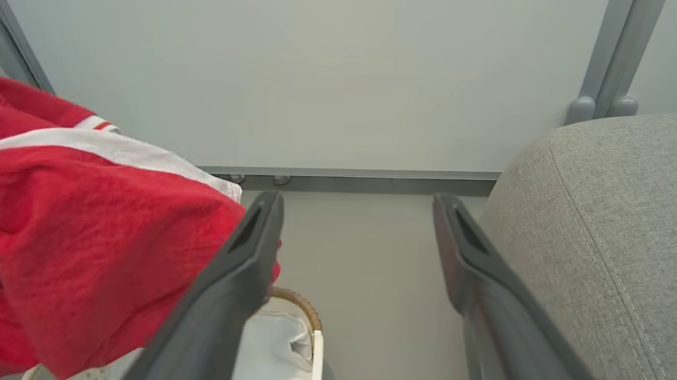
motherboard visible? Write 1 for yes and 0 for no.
0
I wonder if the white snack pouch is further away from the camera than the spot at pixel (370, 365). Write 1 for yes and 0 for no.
I don't see the white snack pouch anywhere in the frame.
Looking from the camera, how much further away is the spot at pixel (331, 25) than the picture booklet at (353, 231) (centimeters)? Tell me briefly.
No picture booklet in view, so I can't say.
